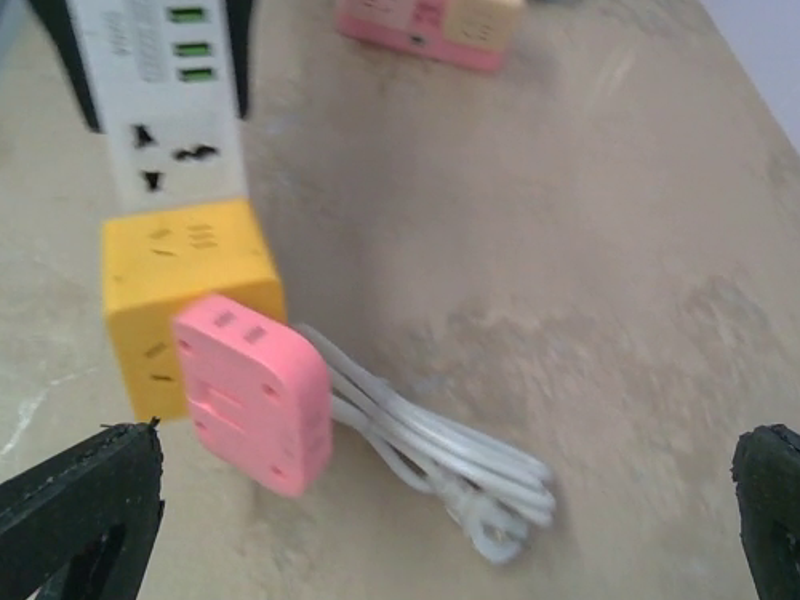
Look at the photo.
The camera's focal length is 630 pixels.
**Question:** Would the yellow cube socket at pixel (x=170, y=258) remain out of reach after the fingertips travel 13 cm straight toward it? Yes or no?
**Answer:** Yes

**Question:** Is the pink socket block at pixel (x=258, y=384) close enough for the gripper's fingertips, given they can travel 5 cm at most? Yes or no?
**Answer:** No

